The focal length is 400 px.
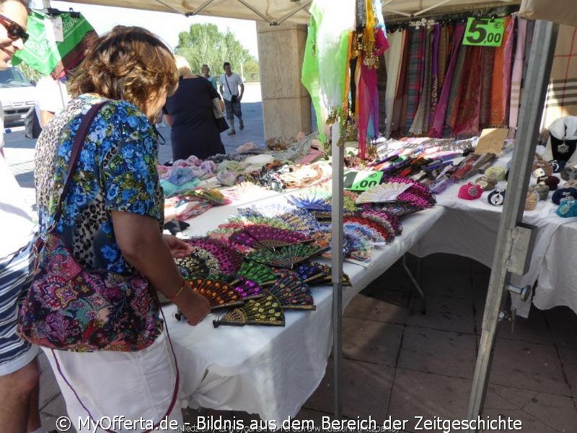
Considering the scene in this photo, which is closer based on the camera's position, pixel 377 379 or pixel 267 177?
pixel 377 379

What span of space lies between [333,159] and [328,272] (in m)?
0.48

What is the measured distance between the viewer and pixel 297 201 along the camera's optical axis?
248cm

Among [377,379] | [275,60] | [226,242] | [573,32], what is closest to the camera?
[226,242]

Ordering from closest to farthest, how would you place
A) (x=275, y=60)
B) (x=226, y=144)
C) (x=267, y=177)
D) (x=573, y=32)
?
1. (x=267, y=177)
2. (x=573, y=32)
3. (x=275, y=60)
4. (x=226, y=144)

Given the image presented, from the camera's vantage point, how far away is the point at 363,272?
1781 mm

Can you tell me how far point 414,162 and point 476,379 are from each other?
225cm

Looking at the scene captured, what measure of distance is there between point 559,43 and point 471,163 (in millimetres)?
2322

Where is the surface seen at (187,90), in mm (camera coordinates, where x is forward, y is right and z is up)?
(3742, -950, 1180)

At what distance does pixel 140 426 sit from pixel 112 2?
362 centimetres

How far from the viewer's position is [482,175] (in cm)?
308

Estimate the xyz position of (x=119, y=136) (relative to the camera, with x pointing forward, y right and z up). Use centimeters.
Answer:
(94, -40, 19)

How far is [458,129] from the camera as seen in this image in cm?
512

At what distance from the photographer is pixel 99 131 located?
93 centimetres

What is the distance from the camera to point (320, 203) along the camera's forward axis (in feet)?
8.01

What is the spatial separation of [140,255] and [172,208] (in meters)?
1.55

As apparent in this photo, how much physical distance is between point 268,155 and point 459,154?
69.2 inches

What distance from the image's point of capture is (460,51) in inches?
189

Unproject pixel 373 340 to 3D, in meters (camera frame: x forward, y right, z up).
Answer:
(2.67, 0.57, -0.83)

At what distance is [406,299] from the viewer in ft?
10.2

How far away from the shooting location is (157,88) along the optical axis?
3.60ft

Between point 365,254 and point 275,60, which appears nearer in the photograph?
point 365,254

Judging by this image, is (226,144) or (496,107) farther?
(226,144)
